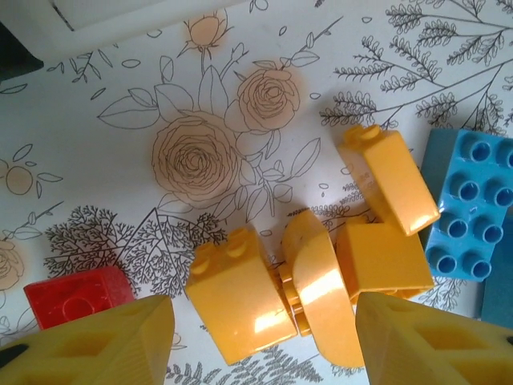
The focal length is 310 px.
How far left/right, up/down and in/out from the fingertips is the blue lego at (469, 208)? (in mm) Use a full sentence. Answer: Seen from the gripper's frame, the fingertips reach the blue lego at (469, 208) by moving 87 millimetres right, 8 millimetres up and 46 millimetres forward.
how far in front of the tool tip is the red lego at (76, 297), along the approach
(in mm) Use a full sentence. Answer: The approach-axis offset between the TCP and the red lego at (76, 297) is 24 millimetres.
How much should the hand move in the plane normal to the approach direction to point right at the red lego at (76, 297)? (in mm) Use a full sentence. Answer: In the end effector's frame, pointing the fingers straight at the red lego at (76, 297) calls for a shift of 76 millimetres left and 21 millimetres down.
